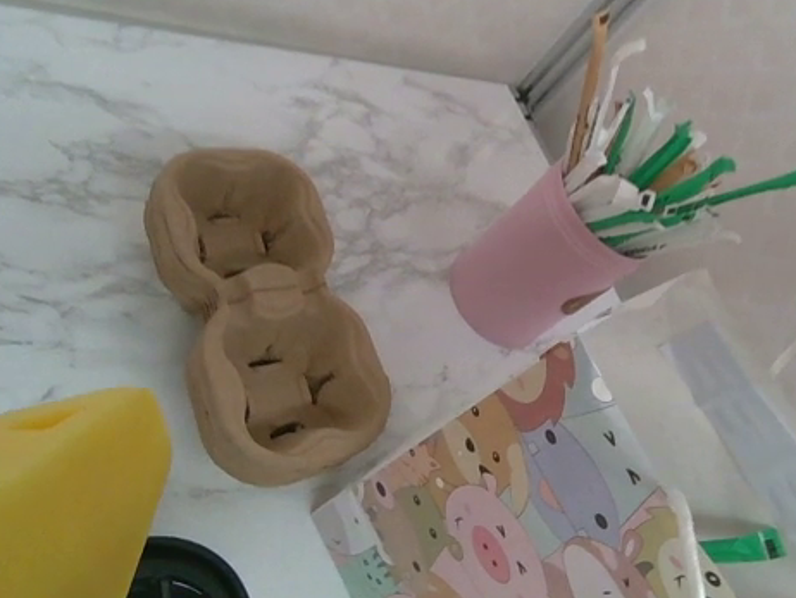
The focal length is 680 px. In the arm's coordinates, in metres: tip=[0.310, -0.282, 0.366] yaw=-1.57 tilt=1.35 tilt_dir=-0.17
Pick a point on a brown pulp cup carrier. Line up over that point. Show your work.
Brown pulp cup carrier: at (288, 386)
Going straight down, the gripper lands: below the picture
Gap right in the picture ~ 0.055 m
Gap up in the picture ~ 0.175 m
Picture right, in the arm's axes = (cos(yaw), sin(yaw)) = (cos(-1.57), sin(-1.57)) = (0.001, -1.000)
Picture up, in the arm's axes = (-sin(yaw), cos(yaw)) = (1.000, 0.001)
Move = gap right * picture right + gap up * picture up = 0.055 * (0.001, -1.000) + 0.175 * (1.000, 0.001) = (0.175, -0.055) m
Goal = tip + move = (0.310, -0.282) + (0.175, -0.055) = (0.485, -0.337) m
Distance to move = sqrt(0.175**2 + (-0.055)**2) = 0.183 m
Lined up already (within 0.02 m)? 0.183 >= 0.02, so no
